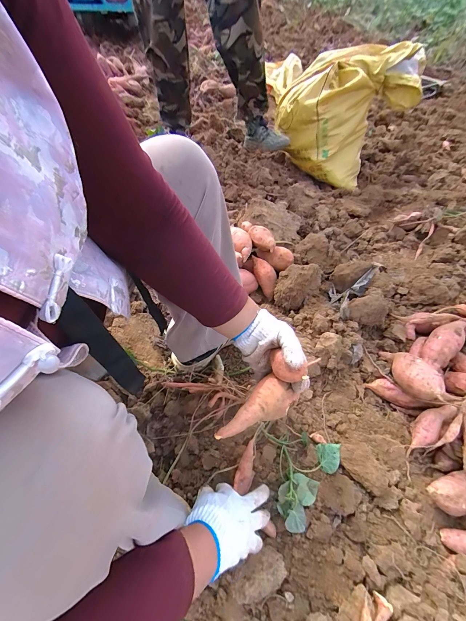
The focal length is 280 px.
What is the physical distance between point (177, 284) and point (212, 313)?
64 millimetres

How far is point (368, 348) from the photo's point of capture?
0.701 meters

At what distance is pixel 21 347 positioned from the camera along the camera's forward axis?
142mm

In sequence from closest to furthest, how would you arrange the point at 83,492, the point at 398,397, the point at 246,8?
the point at 83,492
the point at 398,397
the point at 246,8

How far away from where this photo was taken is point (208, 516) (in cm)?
36.7

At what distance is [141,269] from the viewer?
373 millimetres

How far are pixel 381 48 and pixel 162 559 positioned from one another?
1.609 metres

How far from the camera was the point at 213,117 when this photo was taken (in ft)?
5.057

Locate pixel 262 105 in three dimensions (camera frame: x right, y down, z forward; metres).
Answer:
(0.123, -0.860, 1.158)

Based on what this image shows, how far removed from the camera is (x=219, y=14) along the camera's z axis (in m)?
0.972

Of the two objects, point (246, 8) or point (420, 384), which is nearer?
point (420, 384)

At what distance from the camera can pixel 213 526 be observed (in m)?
0.359

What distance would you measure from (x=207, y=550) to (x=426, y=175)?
59.91 inches

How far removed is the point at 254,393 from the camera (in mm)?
409

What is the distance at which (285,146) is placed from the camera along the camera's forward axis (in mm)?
1164

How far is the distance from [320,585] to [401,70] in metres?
1.571

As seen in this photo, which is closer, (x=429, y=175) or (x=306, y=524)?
(x=306, y=524)

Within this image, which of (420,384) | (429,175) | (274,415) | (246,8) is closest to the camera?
(274,415)

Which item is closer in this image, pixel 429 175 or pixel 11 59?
pixel 11 59

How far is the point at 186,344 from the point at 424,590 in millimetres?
580

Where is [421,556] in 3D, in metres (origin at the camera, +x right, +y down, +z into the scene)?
(0.312, 0.409, 0.459)

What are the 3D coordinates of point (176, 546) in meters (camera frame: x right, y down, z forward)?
(-0.062, 0.258, 0.302)

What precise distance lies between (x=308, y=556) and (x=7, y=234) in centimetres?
58.8
